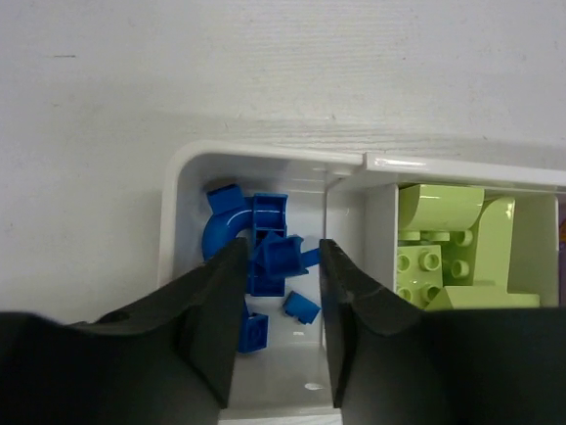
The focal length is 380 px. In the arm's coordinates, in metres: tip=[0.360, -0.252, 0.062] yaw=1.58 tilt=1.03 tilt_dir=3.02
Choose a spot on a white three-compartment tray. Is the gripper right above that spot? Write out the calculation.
White three-compartment tray: at (343, 195)
Where the gripper would land: (280, 247)
Gap right in the picture ≈ 0.037 m
Gap up in the picture ≈ 0.028 m
Picture right, in the arm's axes = (cos(yaw), sin(yaw)) = (cos(1.58), sin(1.58)) = (-0.009, 1.000)
Picture up, in the arm's axes = (-sin(yaw), cos(yaw)) = (-1.000, -0.009)
Move = gap right × picture right + gap up × picture up = 0.037 × (-0.009, 1.000) + 0.028 × (-1.000, -0.009) = (-0.028, 0.037) m
Target = tip + move = (0.360, -0.252) + (-0.028, 0.037) = (0.332, -0.215) m
Length of the move = √((-0.028)² + 0.037²) = 0.046 m
Lined up (within 0.02 m)? 0.046 ≥ 0.02, so no
